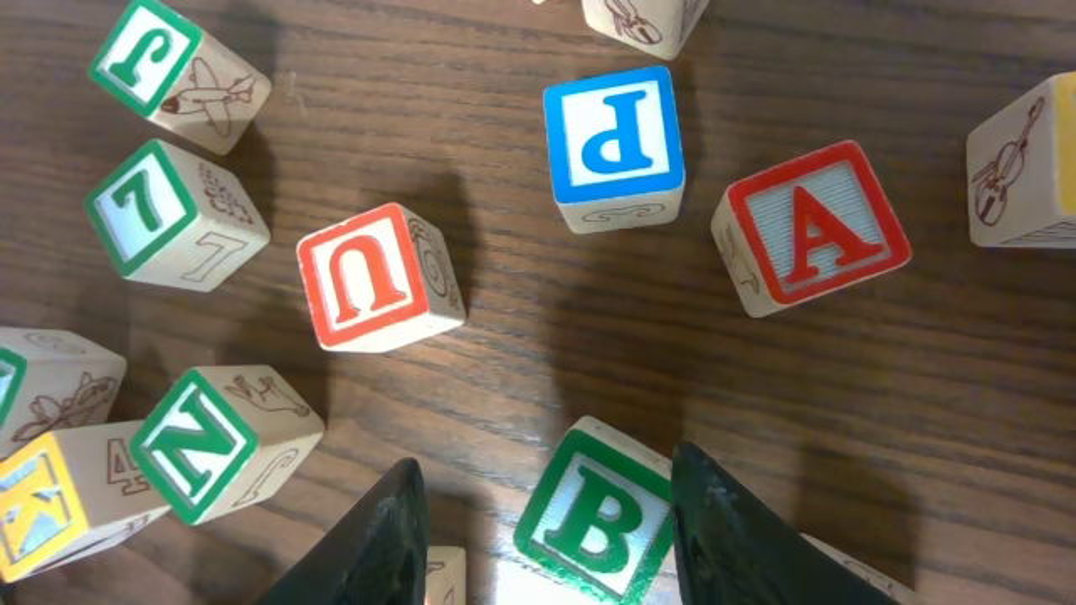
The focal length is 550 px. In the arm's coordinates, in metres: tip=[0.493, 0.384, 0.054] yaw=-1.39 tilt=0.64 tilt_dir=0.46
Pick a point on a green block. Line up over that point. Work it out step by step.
Green block: pixel (596, 523)
Where the gripper would land: (554, 480)
Error right in the picture ≈ 0.009 m
Error up in the picture ≈ -0.009 m
Picture right, in the arm's axes = (cos(yaw), sin(yaw)) = (cos(-1.39), sin(-1.39)) = (0.180, -0.984)
Picture up, in the arm's axes = (-sin(yaw), cos(yaw)) = (0.984, 0.180)
Move = error right × picture right + error up × picture up = 0.009 × (0.180, -0.984) + (-0.009) × (0.984, 0.180) = (-0.007, -0.010) m
Target = tip + move = (0.493, 0.384) + (-0.007, -0.010) = (0.486, 0.374) m
Length of the move = √((-0.007)² + (-0.010)²) = 0.012 m
Lined up already (within 0.02 m)? 0.012 < 0.02, so yes
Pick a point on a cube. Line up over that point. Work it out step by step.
Cube: pixel (617, 173)
Where the gripper would land: (554, 480)
Error right in the picture ≈ 0.014 m
Error up in the picture ≈ 0.068 m
Picture right, in the arm's axes = (cos(yaw), sin(yaw)) = (cos(-1.39), sin(-1.39)) = (0.180, -0.984)
Picture up, in the arm's axes = (-sin(yaw), cos(yaw)) = (0.984, 0.180)
Move = error right × picture right + error up × picture up = 0.014 × (0.180, -0.984) + 0.068 × (0.984, 0.180) = (0.069, -0.002) m
Target = tip + move = (0.493, 0.384) + (0.069, -0.002) = (0.562, 0.382) m
Length of the move = √(0.069² + (-0.002)²) = 0.069 m
Lined up already (within 0.02 m)? 0.069 ≥ 0.02, so no
